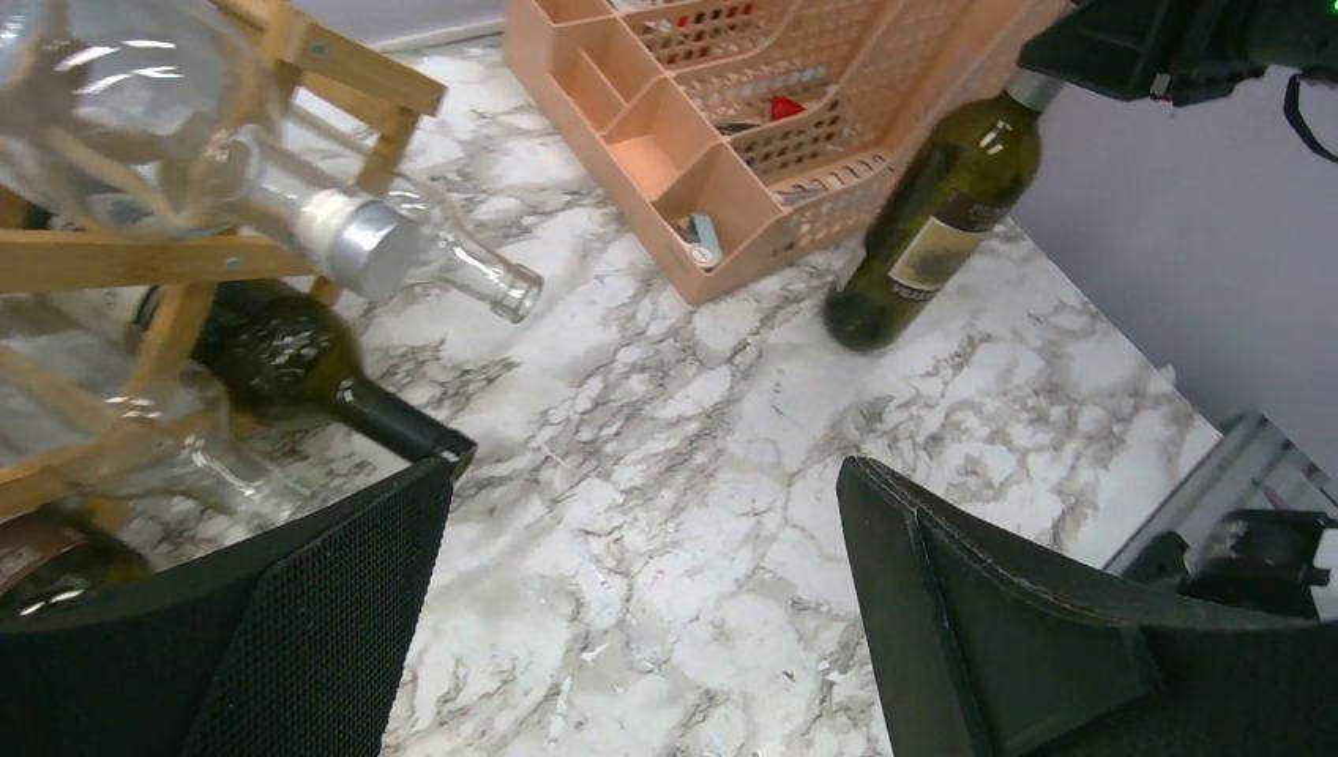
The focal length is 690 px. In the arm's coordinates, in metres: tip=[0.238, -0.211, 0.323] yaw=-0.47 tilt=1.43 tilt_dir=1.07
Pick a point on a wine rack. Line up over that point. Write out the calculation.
Wine rack: pixel (52, 261)
Going straight down, the gripper lands at: (531, 685)
Error right in the picture ≈ -0.189 m
Error up in the picture ≈ 0.097 m
Picture right, in the arm's axes = (cos(yaw), sin(yaw)) = (cos(-0.47), sin(-0.47)) = (0.892, -0.453)
Picture up, in the arm's axes = (-sin(yaw), cos(yaw)) = (0.453, 0.892)
Move = error right × picture right + error up × picture up = -0.189 × (0.892, -0.453) + 0.097 × (0.453, 0.892) = (-0.125, 0.172) m
Target = tip + move = (0.238, -0.211) + (-0.125, 0.172) = (0.113, -0.039) m
Length of the move = √((-0.125)² + 0.172²) = 0.213 m
Lined up before the move (within 0.02 m)? 0.213 ≥ 0.02, so no
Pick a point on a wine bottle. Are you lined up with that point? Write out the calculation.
Wine bottle: pixel (276, 347)
Going straight down, the gripper lands at: (531, 685)
Error right in the picture ≈ -0.154 m
Error up in the picture ≈ 0.139 m
Picture right, in the arm's axes = (cos(yaw), sin(yaw)) = (cos(-0.47), sin(-0.47)) = (0.892, -0.453)
Picture up, in the arm's axes = (-sin(yaw), cos(yaw)) = (0.453, 0.892)
Move = error right × picture right + error up × picture up = -0.154 × (0.892, -0.453) + 0.139 × (0.453, 0.892) = (-0.074, 0.194) m
Target = tip + move = (0.238, -0.211) + (-0.074, 0.194) = (0.164, -0.017) m
Length of the move = √((-0.074)² + 0.194²) = 0.208 m
Lined up (within 0.02 m)? 0.208 ≥ 0.02, so no
